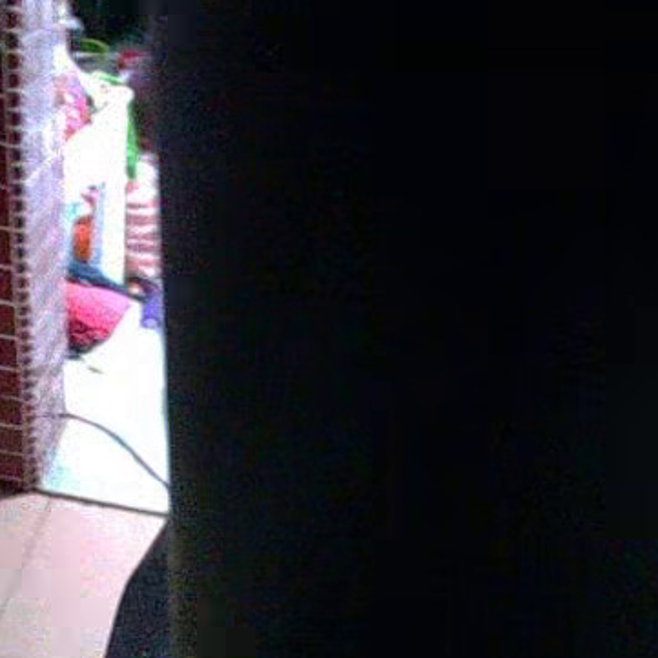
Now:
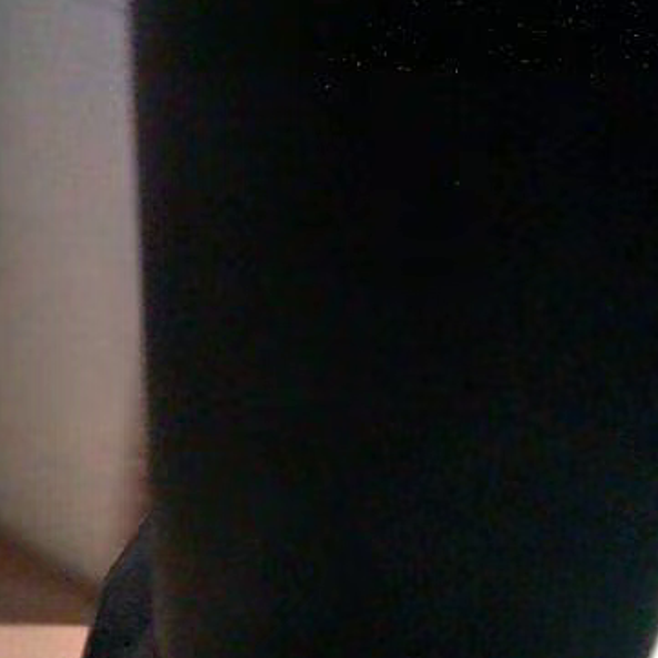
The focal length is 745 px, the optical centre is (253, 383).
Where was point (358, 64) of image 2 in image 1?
out of view
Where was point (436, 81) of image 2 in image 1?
out of view
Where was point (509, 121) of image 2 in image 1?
out of view
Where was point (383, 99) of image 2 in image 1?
out of view
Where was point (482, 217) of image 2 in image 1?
out of view
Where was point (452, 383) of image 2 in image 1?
out of view
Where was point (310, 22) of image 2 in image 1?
out of view
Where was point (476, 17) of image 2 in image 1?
out of view
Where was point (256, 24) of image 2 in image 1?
out of view
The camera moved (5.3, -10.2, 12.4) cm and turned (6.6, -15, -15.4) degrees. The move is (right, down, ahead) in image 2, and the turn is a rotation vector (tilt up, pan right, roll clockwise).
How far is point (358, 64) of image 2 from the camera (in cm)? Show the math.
Match in image 1: out of view, so can't triangulate
Estimated depth ~ 5.6 cm
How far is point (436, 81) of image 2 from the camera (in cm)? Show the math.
Match in image 1: out of view, so can't triangulate
Estimated depth ~ 5.5 cm
